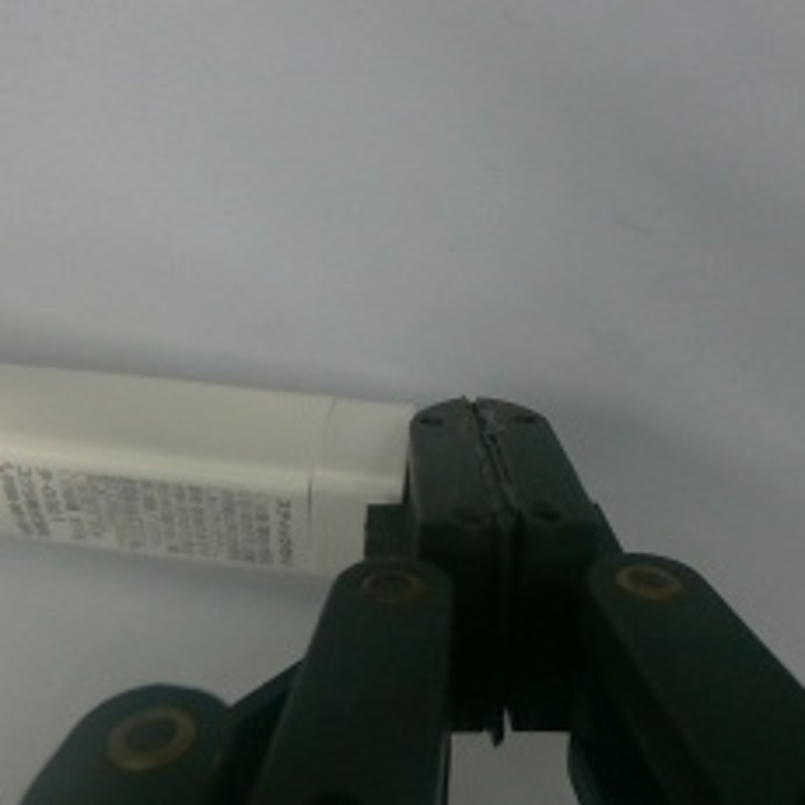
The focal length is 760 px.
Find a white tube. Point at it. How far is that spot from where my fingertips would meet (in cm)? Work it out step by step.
Where the fingertips would meet: pixel (464, 477), depth ≈ 11.2 cm
White tube: pixel (166, 467), depth ≈ 8.9 cm
Ahead = object depth - fingertip depth = 8.9 - 11.2 = -2.3 cm
Right of the fingertips ≈ -3.7 cm
Down from the fingertips ≈ -0.3 cm
Total distance = sqrt(ahead^2 + right^2 + down^2) = sqrt((-2.3)^2 + (-3.7)^2 + (-0.3)^2) = 4.4 cm
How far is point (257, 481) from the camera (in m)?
0.089
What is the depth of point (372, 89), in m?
0.113
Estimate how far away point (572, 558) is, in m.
0.075
